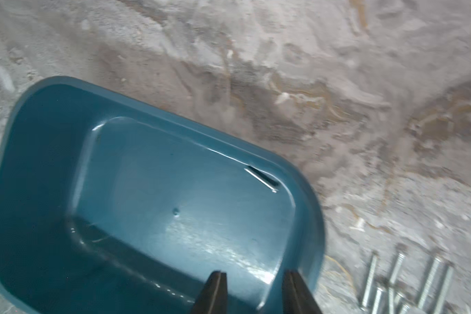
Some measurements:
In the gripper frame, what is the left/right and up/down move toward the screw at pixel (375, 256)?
right 9.5 cm; down 7.1 cm

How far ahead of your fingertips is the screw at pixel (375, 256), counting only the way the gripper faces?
around 7.5 cm

